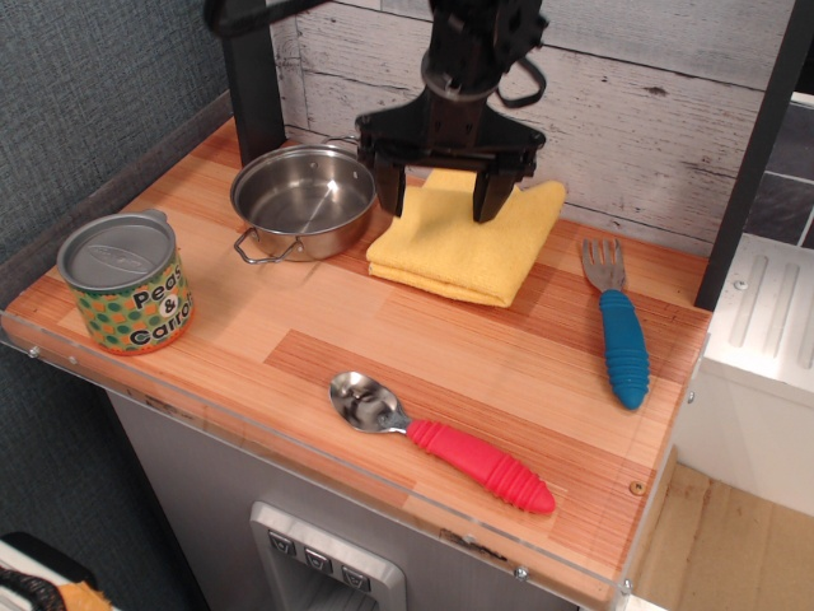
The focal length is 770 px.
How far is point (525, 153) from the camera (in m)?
0.431
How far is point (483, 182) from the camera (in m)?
0.461
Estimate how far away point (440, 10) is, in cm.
35.0
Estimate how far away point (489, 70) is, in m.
0.372
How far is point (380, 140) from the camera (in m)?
0.426
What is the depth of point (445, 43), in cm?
36.2
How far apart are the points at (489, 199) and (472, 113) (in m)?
0.068
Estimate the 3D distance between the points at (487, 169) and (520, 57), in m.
0.082
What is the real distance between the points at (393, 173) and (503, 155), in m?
0.061
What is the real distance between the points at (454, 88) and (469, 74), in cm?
1.2
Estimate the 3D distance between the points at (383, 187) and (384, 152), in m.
0.024
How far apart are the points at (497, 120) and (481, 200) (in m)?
0.057
